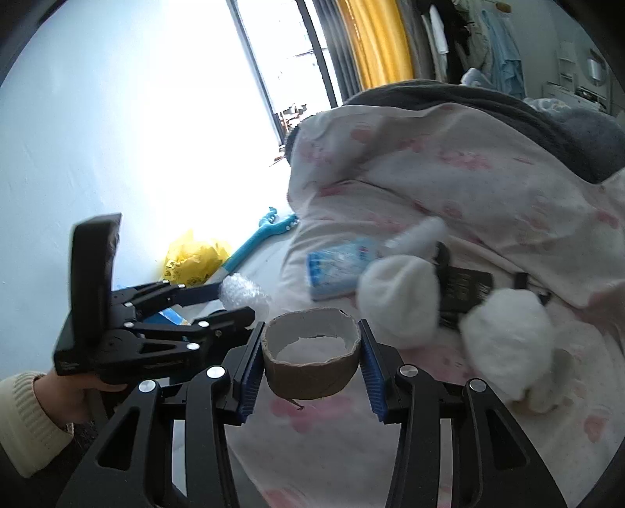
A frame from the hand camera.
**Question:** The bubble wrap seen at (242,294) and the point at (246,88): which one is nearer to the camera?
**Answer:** bubble wrap seen at (242,294)

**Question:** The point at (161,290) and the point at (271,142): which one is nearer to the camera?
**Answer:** point at (161,290)

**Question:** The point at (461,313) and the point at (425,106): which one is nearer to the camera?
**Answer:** point at (461,313)

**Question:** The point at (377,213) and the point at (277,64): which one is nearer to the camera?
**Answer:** point at (377,213)

